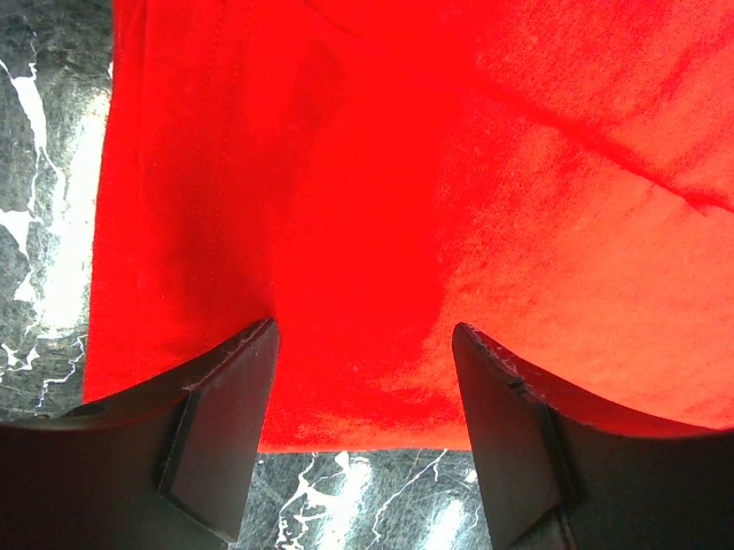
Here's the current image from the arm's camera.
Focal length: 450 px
Out of the spot at (x=408, y=73) and the spot at (x=408, y=440), closest to the camera is the spot at (x=408, y=73).
The estimated depth of the spot at (x=664, y=40) from the camera is 0.16 meters.
Seen from the camera, the spot at (x=218, y=390) lies at a depth of 0.10 meters.
The estimated depth of the spot at (x=126, y=378) from the camera is 0.14 meters.
Going straight from the spot at (x=218, y=390) to the spot at (x=413, y=515) covers 0.15 meters.
The camera is separated from the spot at (x=413, y=515) by 0.21 meters.
The camera is separated from the spot at (x=625, y=336) by 0.20 meters.
